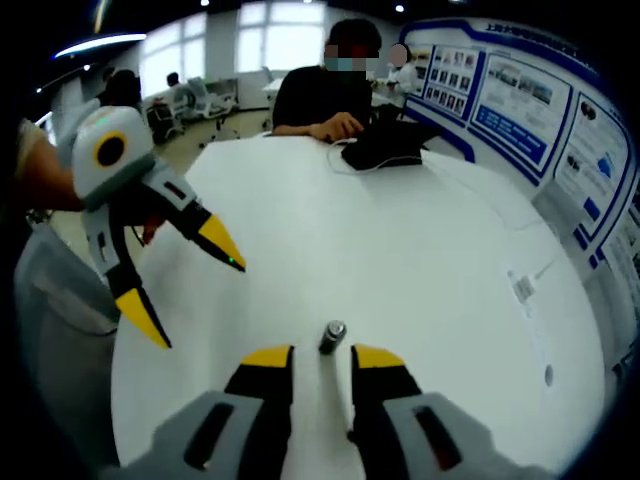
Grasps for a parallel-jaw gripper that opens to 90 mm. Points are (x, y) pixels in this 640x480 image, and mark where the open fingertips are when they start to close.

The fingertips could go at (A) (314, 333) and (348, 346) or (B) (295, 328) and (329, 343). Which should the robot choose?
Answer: A

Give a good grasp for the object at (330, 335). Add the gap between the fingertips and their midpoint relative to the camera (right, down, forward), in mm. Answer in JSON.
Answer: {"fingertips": [[328, 321], [334, 359]], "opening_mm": 33, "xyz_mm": [6, 74, 158]}

